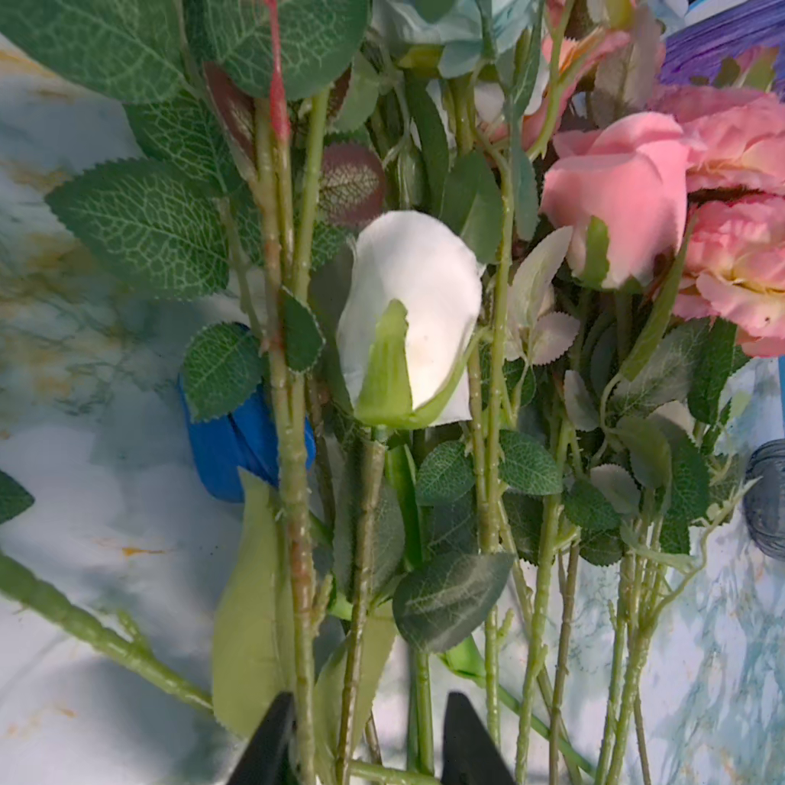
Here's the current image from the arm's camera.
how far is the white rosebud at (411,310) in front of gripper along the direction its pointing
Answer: 0.075 metres
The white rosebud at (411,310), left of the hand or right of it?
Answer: Right
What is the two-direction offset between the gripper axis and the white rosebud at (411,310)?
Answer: Right by 0.014 metres, up by 0.053 metres
